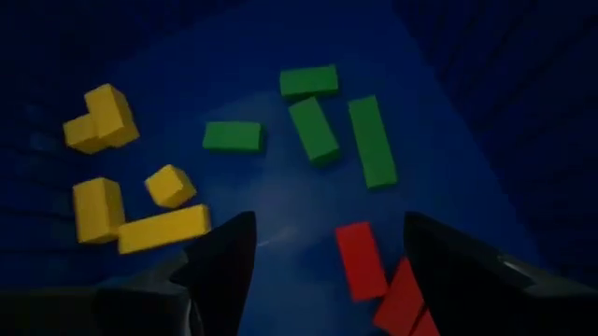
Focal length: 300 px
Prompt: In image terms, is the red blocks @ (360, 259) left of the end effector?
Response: No

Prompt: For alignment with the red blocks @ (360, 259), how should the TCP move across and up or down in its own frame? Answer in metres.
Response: Right: 0.039 metres, down: 0.108 metres

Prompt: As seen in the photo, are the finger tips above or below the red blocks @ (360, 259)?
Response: Above

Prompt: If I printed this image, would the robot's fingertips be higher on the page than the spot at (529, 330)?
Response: Yes

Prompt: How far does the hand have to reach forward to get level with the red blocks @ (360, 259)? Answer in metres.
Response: 0.119 metres

